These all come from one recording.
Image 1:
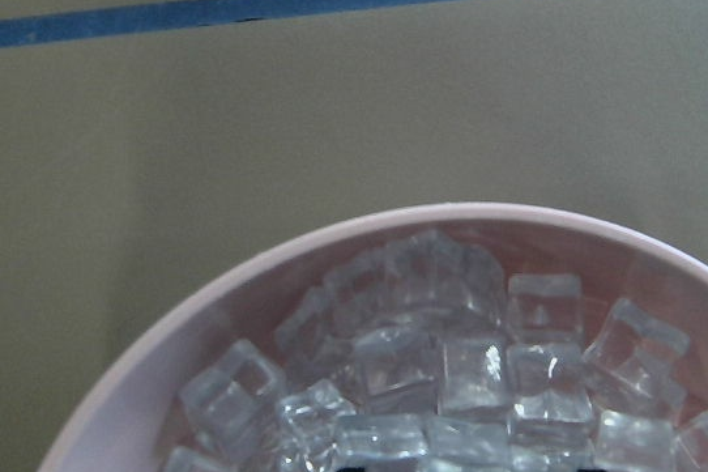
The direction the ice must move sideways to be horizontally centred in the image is left.
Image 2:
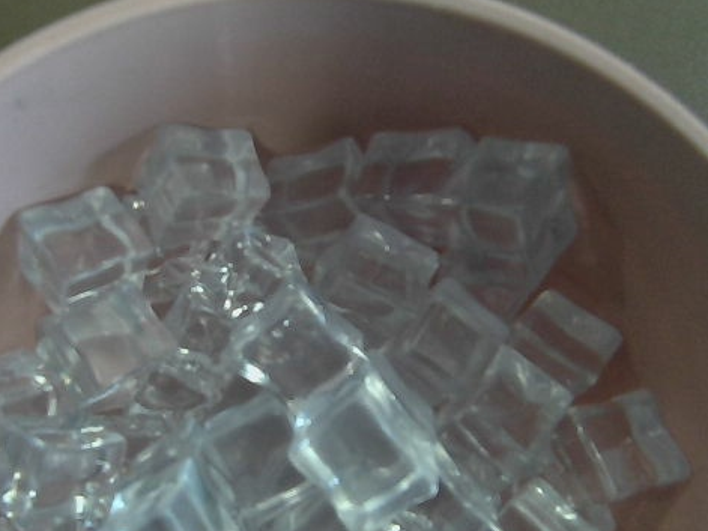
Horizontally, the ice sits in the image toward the left.
